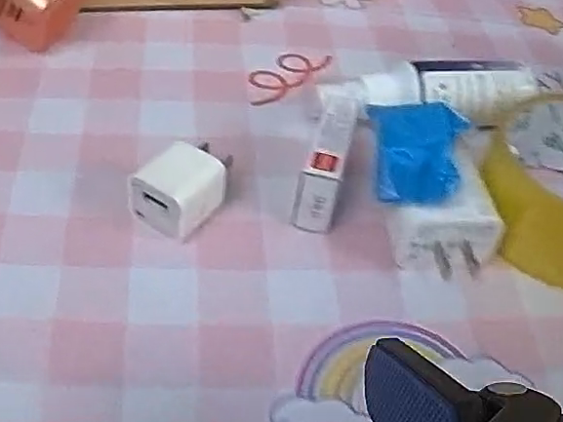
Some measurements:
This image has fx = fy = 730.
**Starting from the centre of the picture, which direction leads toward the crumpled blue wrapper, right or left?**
right

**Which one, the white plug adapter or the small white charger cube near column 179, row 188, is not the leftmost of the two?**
the white plug adapter

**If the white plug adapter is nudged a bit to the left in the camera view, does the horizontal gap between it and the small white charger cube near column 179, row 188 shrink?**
yes

